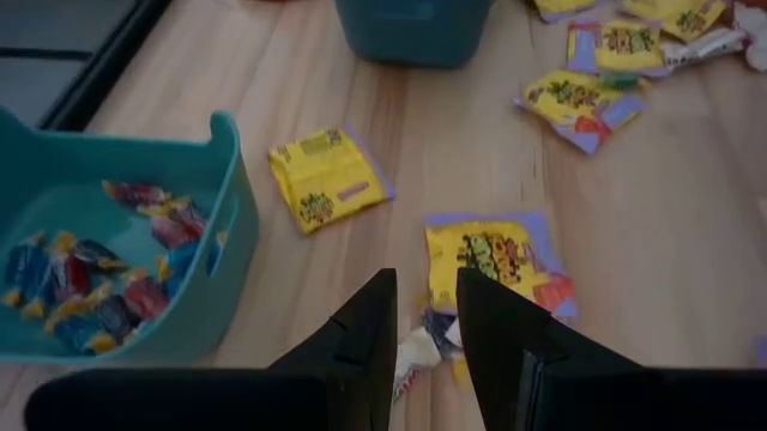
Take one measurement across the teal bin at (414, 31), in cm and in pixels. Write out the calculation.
Actual size ≈ 11.5 cm
Edges: (345, 33), (481, 33)
Apparent size = 481 - 345 = 136 px
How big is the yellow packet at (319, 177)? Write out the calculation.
Actual size ≈ 7.0 cm
Edges: (282, 194), (369, 157)
Apparent size = sqrt((369 - 282)^2 + (194 - 157)^2) = 95 px
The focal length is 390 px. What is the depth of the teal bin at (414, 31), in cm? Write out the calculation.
Depth = focal length * actual size / apparent size = 390 * 11.5 / 136 = 33.0 cm
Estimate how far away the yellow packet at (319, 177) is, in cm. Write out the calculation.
Depth = focal length * actual size / apparent size = 390 * 7.0 / 95 = 28.7 cm
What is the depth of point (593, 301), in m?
0.235
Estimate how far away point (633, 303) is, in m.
0.233
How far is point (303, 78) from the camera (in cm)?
35.3
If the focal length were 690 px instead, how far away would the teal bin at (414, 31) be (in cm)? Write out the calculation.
Depth = focal length * actual size / apparent size = 690 * 11.5 / 136 = 58.3 cm
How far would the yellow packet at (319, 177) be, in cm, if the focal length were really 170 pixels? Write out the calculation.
Depth = focal length * actual size / apparent size = 170 * 7.0 / 95 = 12.5 cm
